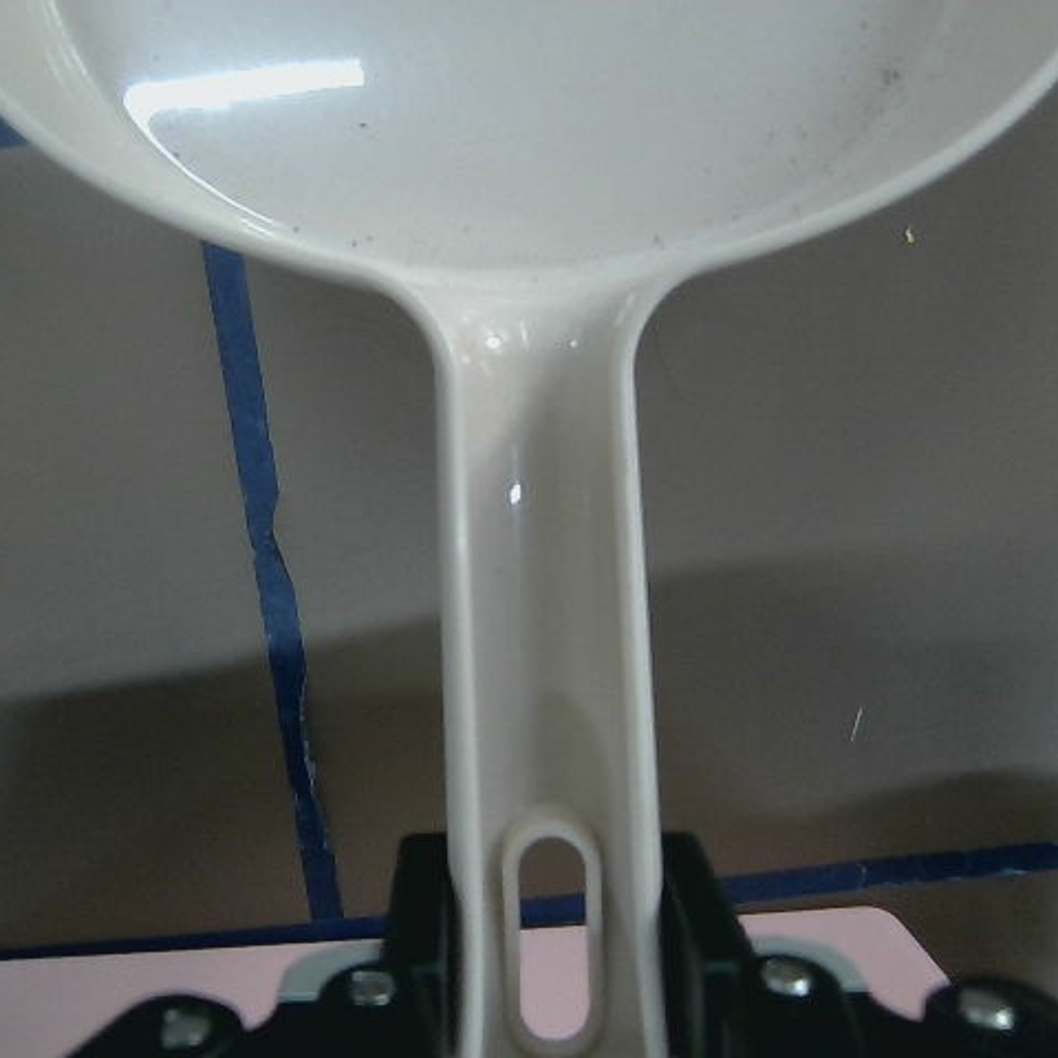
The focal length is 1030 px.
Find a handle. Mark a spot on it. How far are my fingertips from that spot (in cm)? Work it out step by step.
Where the fingertips would meet: pixel (547, 898), depth: about 16.0 cm
Handle: pixel (547, 695), depth: about 15.5 cm
Ahead = object depth - fingertip depth = 15.5 - 16.0 = -0.5 cm
Right of the fingertips: about 0.0 cm
Down from the fingertips: about -3.2 cm
Total distance = sqrt(ahead^2 + right^2 + down^2) = sqrt((-0.5)^2 + 0.0^2 + (-3.2)^2) = 3.2 cm
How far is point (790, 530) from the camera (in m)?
0.273
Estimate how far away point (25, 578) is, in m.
0.279
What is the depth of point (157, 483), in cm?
27.2
